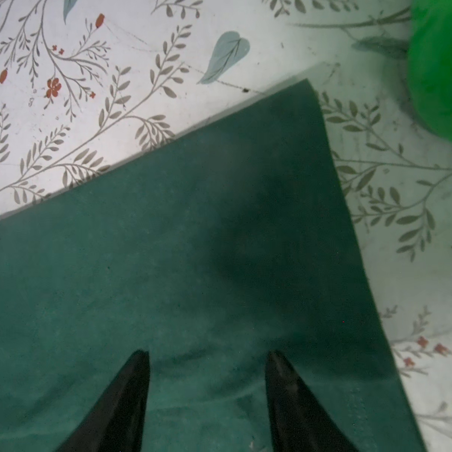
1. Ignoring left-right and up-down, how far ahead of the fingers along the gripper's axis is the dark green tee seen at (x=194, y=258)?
0.054 m forward.
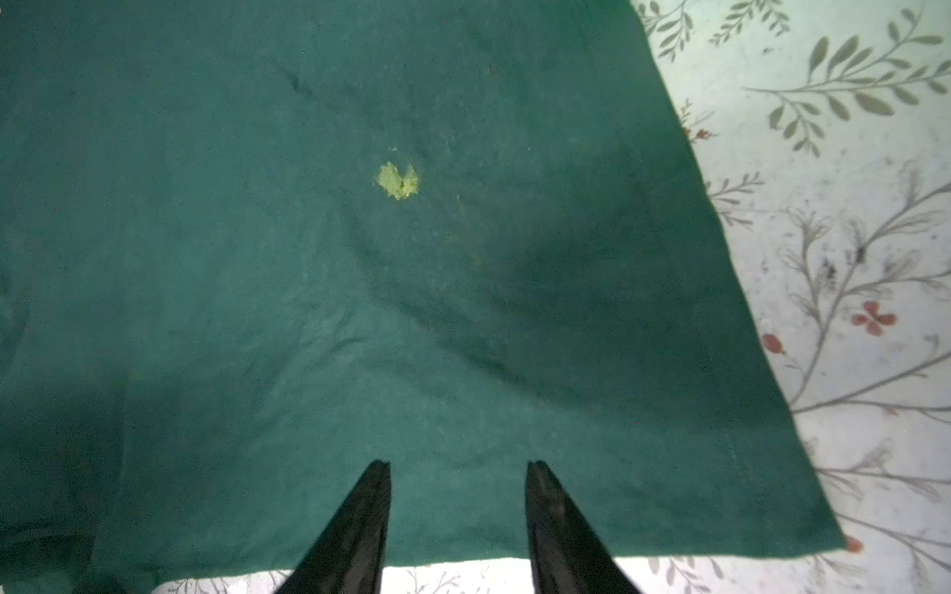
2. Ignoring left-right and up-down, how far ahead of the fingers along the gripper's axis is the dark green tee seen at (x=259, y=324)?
0.125 m forward.
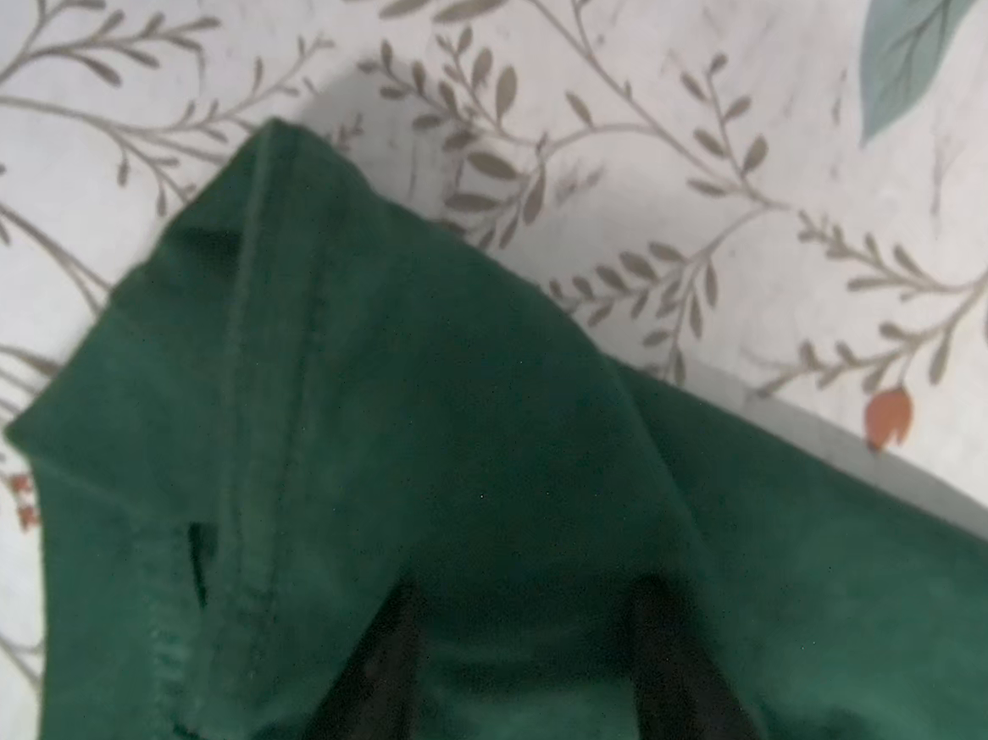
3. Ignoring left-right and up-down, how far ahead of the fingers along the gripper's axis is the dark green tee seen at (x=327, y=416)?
0.015 m forward.
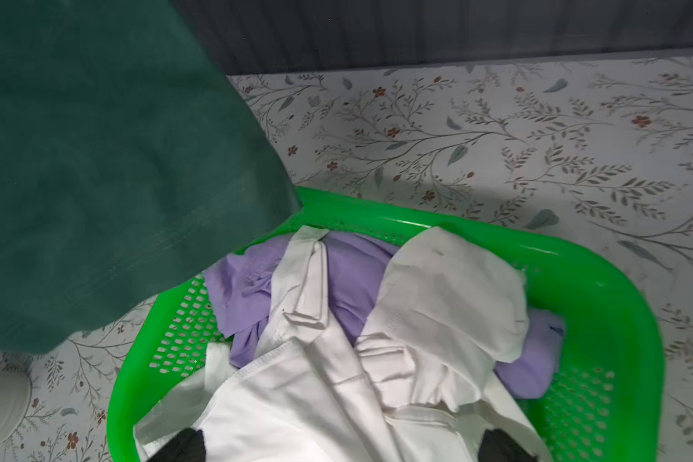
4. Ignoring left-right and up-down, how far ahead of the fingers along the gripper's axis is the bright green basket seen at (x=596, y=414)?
0.071 m forward.
